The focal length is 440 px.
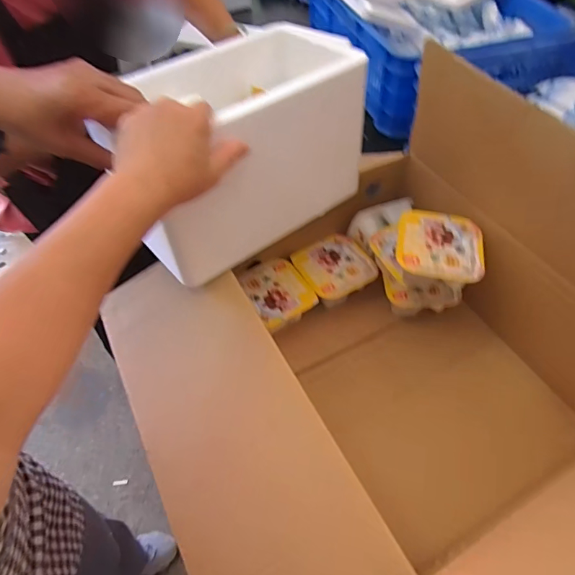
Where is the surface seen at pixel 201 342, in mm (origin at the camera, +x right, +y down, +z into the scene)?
(-98, 62, 503)

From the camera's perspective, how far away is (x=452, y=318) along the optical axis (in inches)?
26.12

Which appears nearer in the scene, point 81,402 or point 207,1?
point 207,1

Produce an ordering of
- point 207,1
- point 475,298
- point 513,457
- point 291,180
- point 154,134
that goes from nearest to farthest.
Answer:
point 154,134, point 291,180, point 513,457, point 475,298, point 207,1

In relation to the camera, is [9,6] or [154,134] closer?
[154,134]

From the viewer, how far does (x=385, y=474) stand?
1.955 ft

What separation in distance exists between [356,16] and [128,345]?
0.842 metres

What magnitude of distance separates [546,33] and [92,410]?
1.562m

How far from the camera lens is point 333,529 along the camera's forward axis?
38.3 centimetres

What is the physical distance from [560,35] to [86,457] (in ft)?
5.284

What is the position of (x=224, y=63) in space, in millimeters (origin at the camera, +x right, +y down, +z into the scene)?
(-77, -275, 542)

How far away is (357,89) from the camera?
0.511 metres

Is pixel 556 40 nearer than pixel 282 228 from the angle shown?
No

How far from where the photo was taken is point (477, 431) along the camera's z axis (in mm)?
606

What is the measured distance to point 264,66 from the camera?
22.41 inches

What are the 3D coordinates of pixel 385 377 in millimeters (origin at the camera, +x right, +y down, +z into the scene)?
(141, 129, 634)

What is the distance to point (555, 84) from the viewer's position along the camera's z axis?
0.879 m

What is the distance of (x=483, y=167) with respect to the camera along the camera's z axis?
556 millimetres

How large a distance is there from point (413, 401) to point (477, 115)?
0.381 m

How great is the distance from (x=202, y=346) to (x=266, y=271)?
207 millimetres

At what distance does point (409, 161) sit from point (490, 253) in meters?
0.184

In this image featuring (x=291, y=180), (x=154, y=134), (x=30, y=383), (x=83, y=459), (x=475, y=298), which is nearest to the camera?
(x=30, y=383)

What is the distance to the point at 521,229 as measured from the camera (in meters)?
0.547
